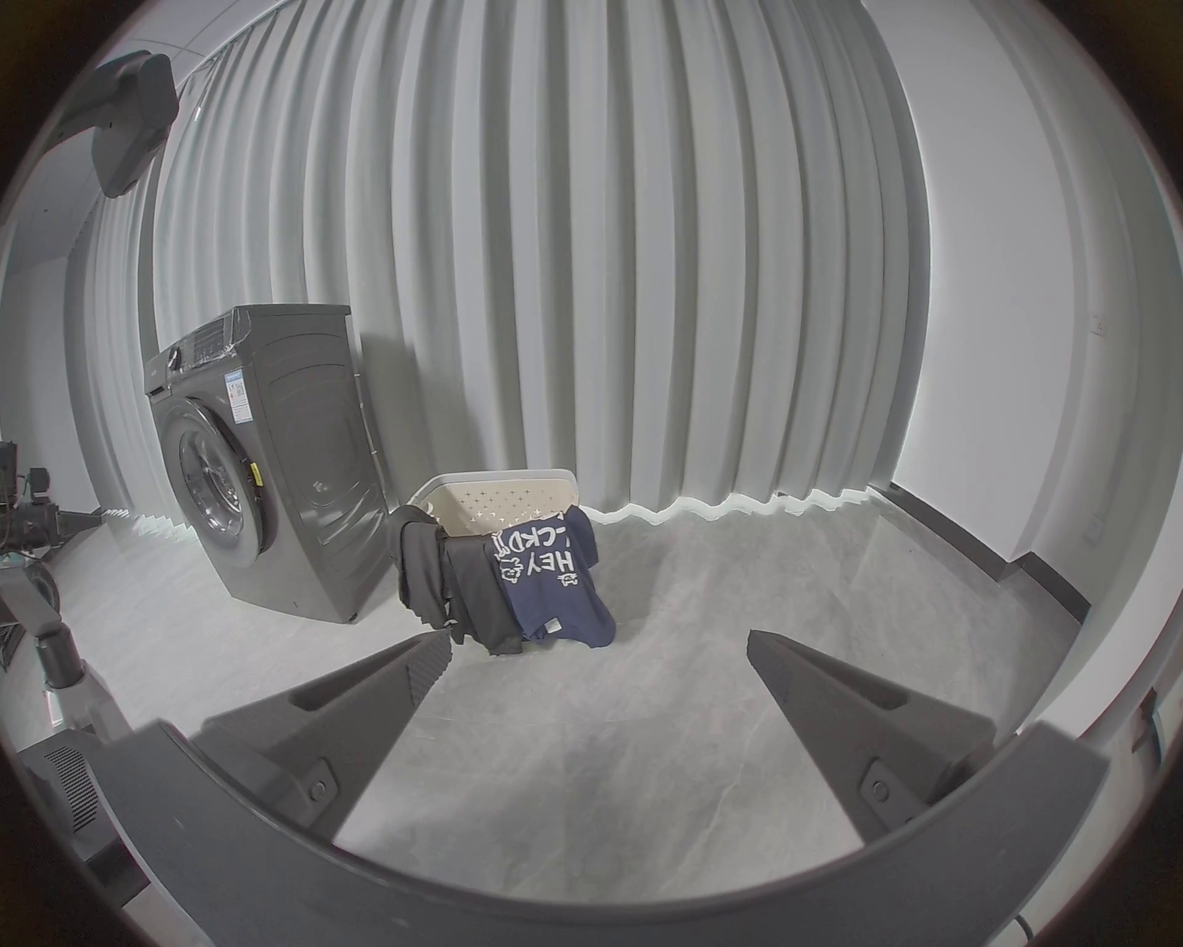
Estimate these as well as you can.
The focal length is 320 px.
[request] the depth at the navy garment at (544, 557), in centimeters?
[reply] I'd estimate 57.6 cm.
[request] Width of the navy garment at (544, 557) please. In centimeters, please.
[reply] Something like 16.6 cm.
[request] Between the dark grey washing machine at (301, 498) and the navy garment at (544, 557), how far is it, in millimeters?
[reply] roughly 608 mm
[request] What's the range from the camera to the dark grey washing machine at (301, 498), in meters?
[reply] The camera is 0.597 m from the dark grey washing machine at (301, 498).
